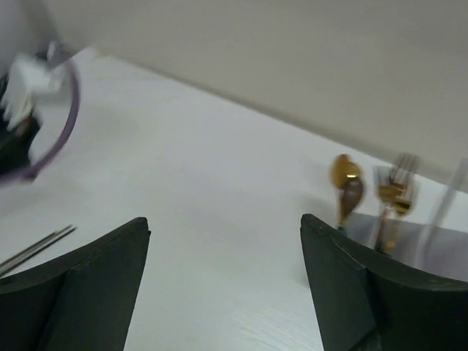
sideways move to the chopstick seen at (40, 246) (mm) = 292 to the left
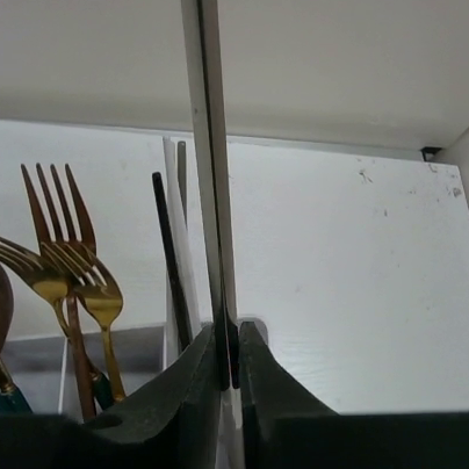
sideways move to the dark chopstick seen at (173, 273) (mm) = 25 to the left
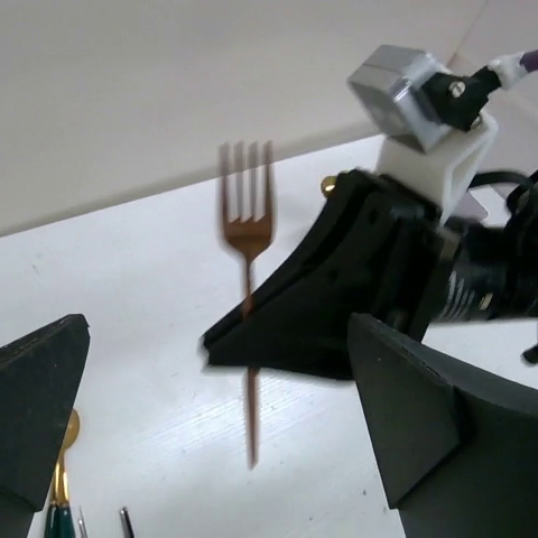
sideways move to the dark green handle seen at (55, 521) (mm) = 164 to the left
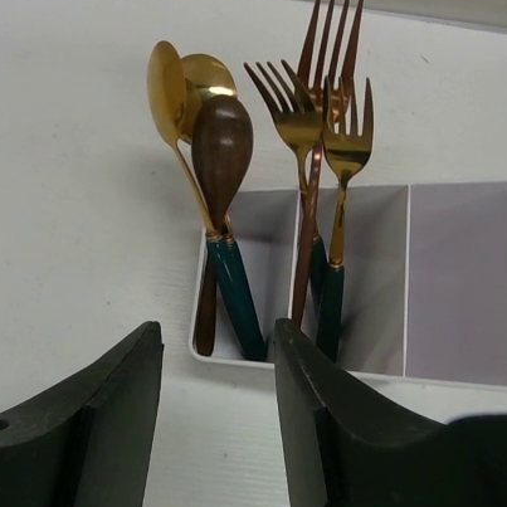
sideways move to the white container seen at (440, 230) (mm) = 122 to the right
